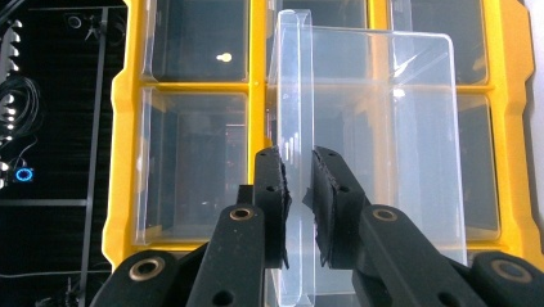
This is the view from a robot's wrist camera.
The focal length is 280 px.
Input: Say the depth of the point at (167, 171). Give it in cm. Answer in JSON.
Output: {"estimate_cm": 21.5}
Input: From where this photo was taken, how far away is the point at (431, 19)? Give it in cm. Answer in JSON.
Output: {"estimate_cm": 22.5}
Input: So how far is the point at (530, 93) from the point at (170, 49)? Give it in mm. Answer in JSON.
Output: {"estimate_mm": 282}
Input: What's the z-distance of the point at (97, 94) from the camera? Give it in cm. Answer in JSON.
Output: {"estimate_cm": 194.4}
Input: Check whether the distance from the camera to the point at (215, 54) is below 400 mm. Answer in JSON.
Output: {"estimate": true}
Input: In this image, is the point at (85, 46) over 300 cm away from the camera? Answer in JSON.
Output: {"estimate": false}
